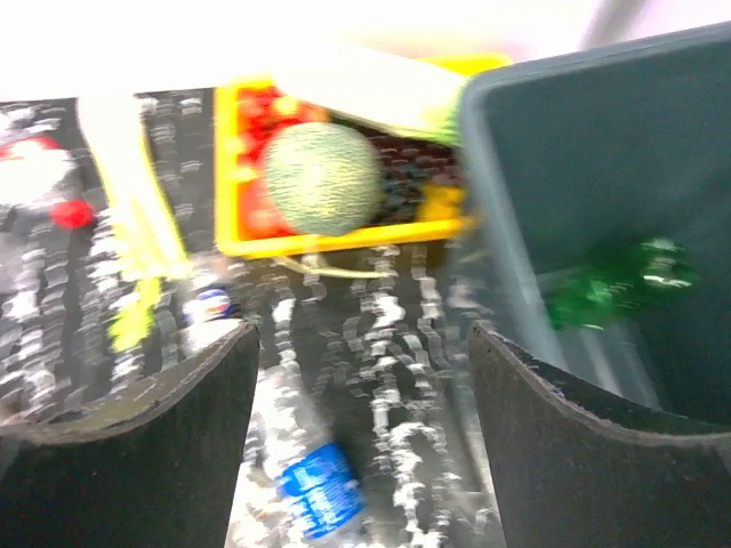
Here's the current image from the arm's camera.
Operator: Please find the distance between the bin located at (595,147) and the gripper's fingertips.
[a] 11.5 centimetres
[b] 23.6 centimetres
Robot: [b] 23.6 centimetres
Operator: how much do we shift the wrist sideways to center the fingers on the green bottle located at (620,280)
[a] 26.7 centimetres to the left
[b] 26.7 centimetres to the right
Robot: [b] 26.7 centimetres to the right
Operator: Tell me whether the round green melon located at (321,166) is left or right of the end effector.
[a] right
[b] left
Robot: [b] left
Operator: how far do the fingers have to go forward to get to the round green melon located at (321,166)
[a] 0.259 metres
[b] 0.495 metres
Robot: [a] 0.259 metres
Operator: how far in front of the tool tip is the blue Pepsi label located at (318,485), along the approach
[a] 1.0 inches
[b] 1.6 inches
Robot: [b] 1.6 inches
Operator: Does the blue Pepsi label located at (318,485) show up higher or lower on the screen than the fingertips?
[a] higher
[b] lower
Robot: [b] lower
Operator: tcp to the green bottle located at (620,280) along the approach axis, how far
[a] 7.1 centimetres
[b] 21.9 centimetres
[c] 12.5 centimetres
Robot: [b] 21.9 centimetres
